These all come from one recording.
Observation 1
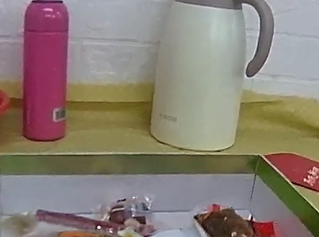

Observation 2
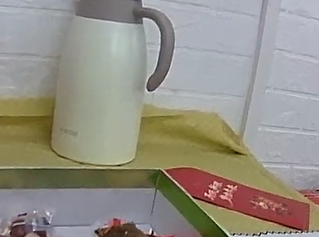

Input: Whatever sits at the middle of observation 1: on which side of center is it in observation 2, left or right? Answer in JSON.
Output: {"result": "left"}
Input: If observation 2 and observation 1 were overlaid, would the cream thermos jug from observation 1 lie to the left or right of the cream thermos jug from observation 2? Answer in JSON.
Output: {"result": "right"}
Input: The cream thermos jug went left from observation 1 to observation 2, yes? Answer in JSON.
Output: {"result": "yes"}
